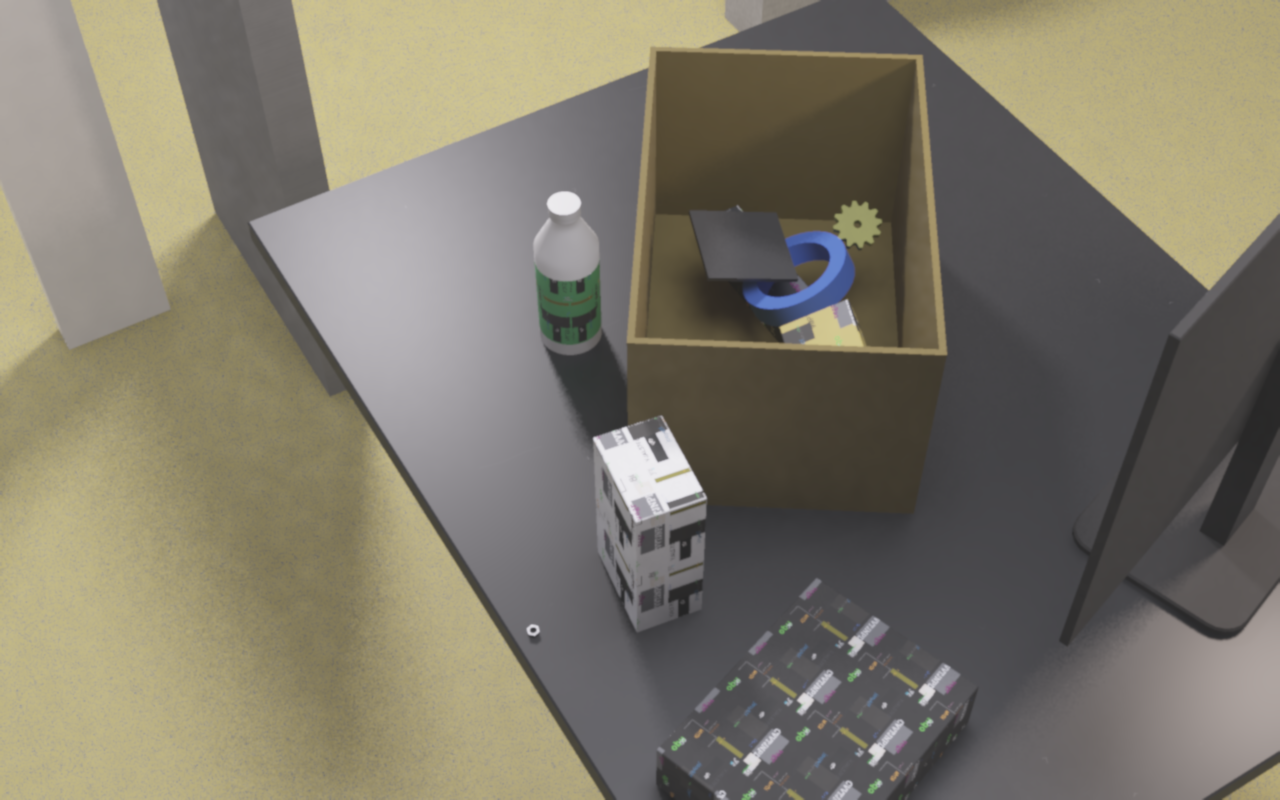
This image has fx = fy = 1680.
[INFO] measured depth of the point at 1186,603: 1.45 m
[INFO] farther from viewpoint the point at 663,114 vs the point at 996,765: The point at 663,114
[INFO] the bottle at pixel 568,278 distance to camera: 1.57 m
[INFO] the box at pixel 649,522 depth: 1.33 m
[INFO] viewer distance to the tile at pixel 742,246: 1.62 m
